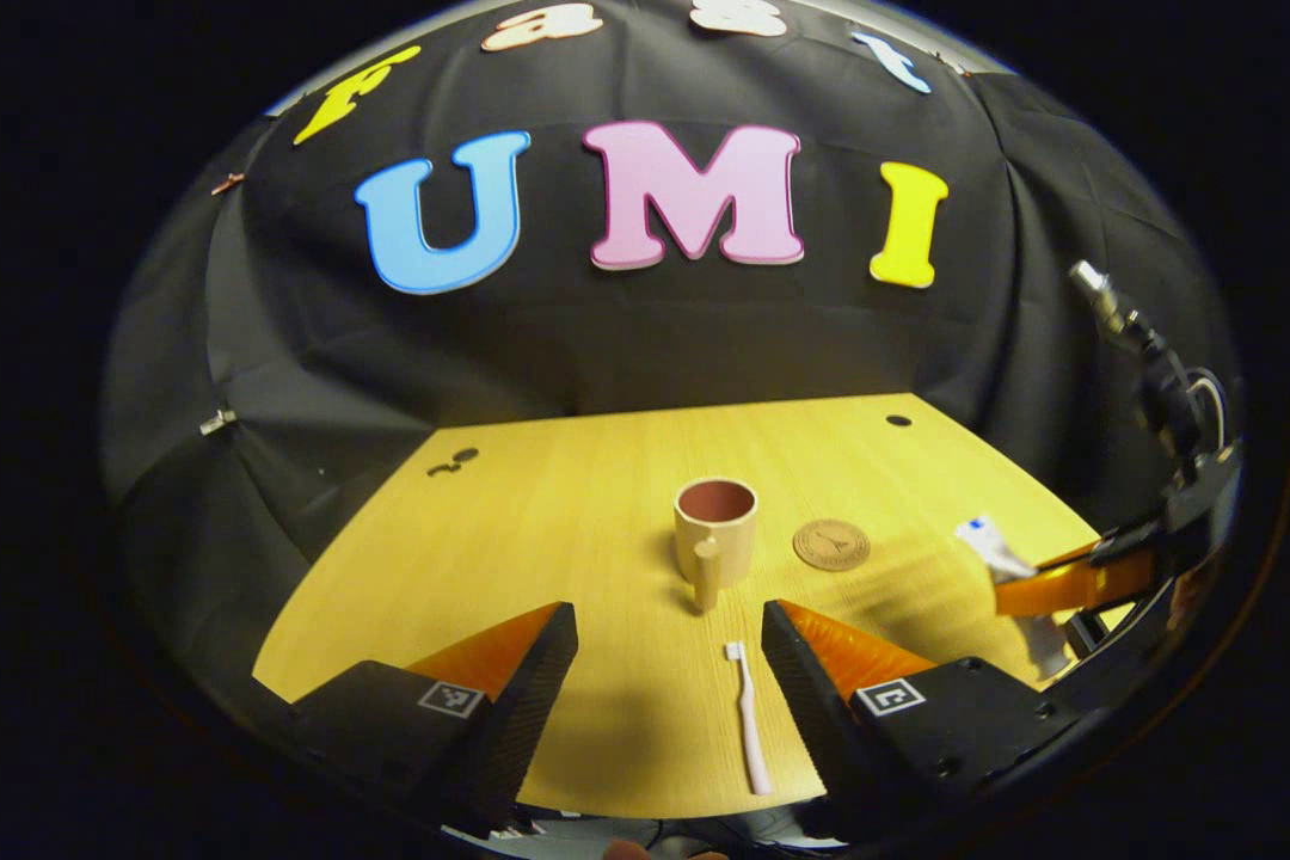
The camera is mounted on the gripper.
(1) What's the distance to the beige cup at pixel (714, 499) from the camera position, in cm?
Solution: 37.5 centimetres
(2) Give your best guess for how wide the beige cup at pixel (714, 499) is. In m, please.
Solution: 0.072 metres
